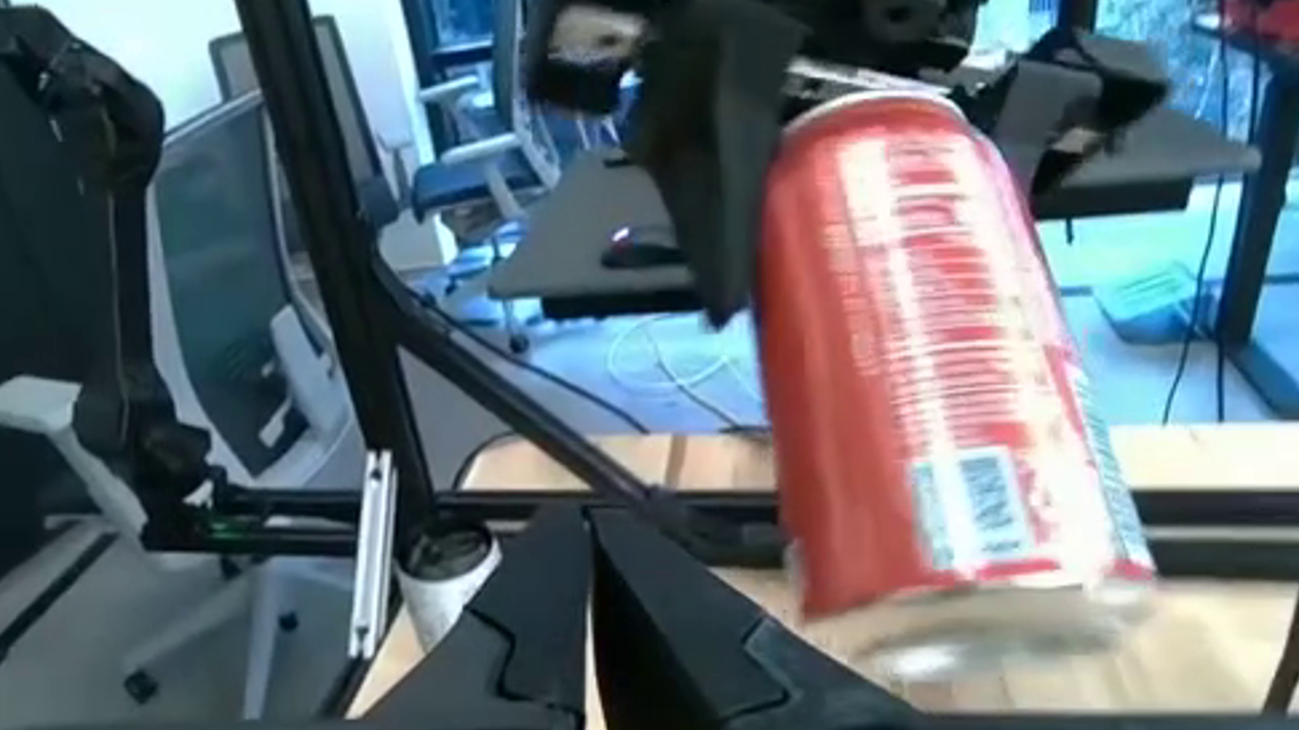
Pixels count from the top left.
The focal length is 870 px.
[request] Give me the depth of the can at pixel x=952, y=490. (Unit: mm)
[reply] 152 mm
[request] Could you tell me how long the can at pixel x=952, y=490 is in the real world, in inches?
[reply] 4.9 in
